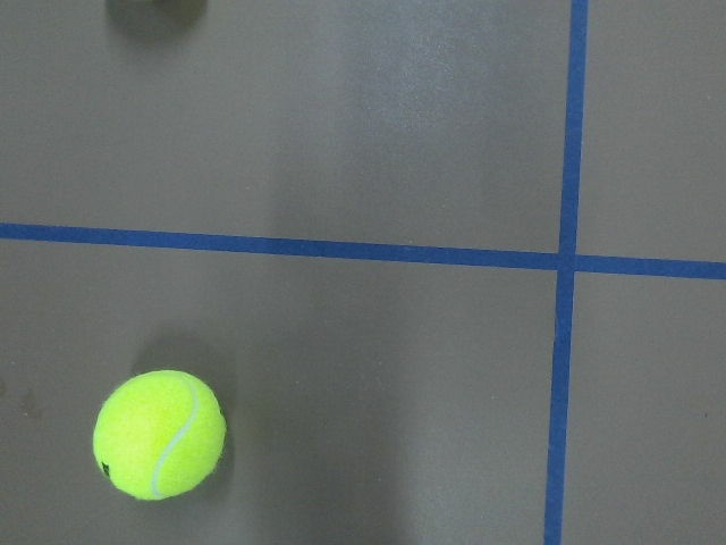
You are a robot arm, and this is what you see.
The image puts the spot at (103, 65) at a depth of 34.4 cm.
The image puts the spot at (81, 257) at a depth of 33.9 cm.
The image puts the spot at (535, 403) at a depth of 31.5 cm.
The image puts the spot at (31, 81) at a depth of 34.7 cm.
The image puts the spot at (548, 369) at a depth of 31.5 cm.
